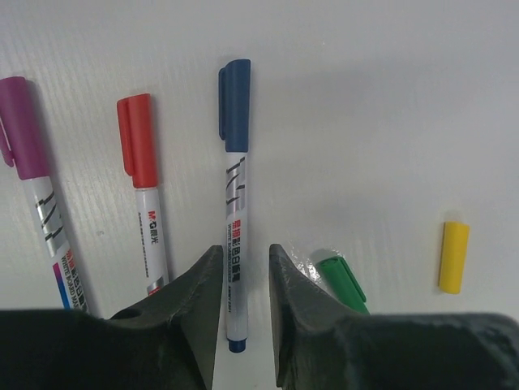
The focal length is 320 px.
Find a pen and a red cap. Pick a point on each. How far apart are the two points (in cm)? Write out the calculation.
Pen: pixel (233, 76), depth ≈ 14.1 cm
Red cap: pixel (134, 109), depth ≈ 13.3 cm
Difference across the image ≈ 4.5 cm
Depth difference = 14.1 − 13.3 = 0.8 cm
Total distance = √(difference across the image² + depth difference²) = √(4.5² + 0.8²) = 4.6 cm
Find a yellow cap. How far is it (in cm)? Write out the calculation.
Location: (455, 231)
Edges: (450, 293), (457, 222)
Size in the image = √((457 − 450)² + (293 − 222)²) = 71 px
True size ≈ 4.2 cm
Distance = focal length × true size ÷ size in the image = 320 × 4.2 ÷ 71 = 18.9 cm
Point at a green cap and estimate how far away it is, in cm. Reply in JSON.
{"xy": [334, 268], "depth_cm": 16.2}
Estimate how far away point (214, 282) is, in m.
0.111
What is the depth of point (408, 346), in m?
0.033
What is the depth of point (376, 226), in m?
0.174
